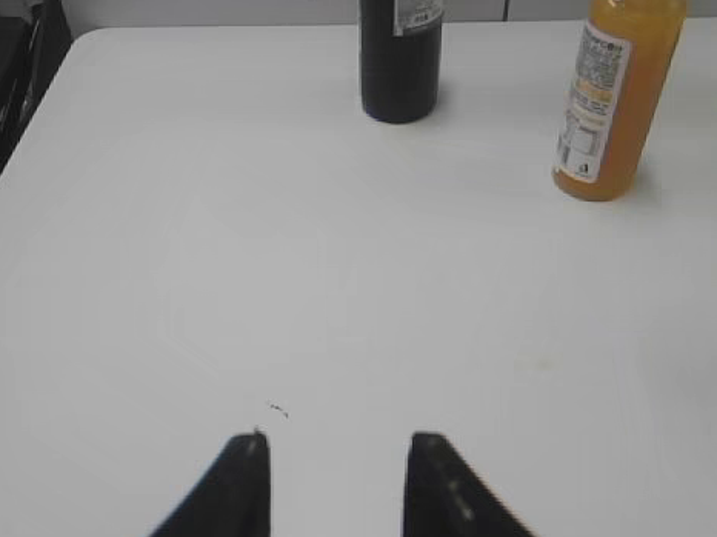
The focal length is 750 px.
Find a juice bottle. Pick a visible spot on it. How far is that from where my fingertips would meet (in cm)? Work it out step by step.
Where the fingertips would meet: at (334, 492), depth: about 12.0 cm
Juice bottle: at (617, 90), depth: about 44.0 cm
Ahead = object depth - fingertip depth = 44.0 - 12.0 = 32.0 cm
Right of the fingertips: about 16.9 cm
Down from the fingertips: about -14.7 cm
Distance = sqrt(ahead^2 + right^2 + down^2) = sqrt(32.0^2 + 16.9^2 + (-14.7)^2) = 39.1 cm
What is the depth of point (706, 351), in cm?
42.0
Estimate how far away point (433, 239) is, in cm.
49.2
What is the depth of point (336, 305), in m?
0.46
